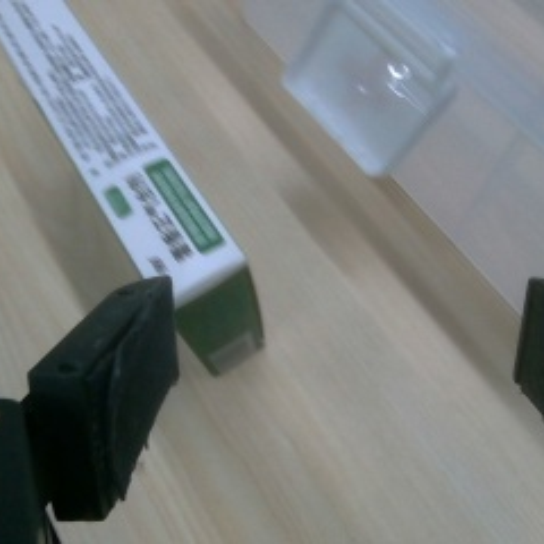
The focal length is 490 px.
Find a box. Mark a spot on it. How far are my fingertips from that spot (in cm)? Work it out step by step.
Where the fingertips would meet: pixel (339, 300), depth ≈ 11.2 cm
Box: pixel (175, 239), depth ≈ 13.9 cm
Forward = object depth - fingertip depth = 13.9 - 11.2 = 2.7 cm
Right of the fingertips ≈ -4.4 cm
Down from the fingertips ≈ -1.6 cm
Distance = sqrt(forward^2 + right^2 + down^2) = sqrt(2.7^2 + (-4.4)^2 + (-1.6)^2) = 5.4 cm
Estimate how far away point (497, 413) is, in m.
0.218
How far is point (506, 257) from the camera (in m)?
0.239
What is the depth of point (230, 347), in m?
0.193
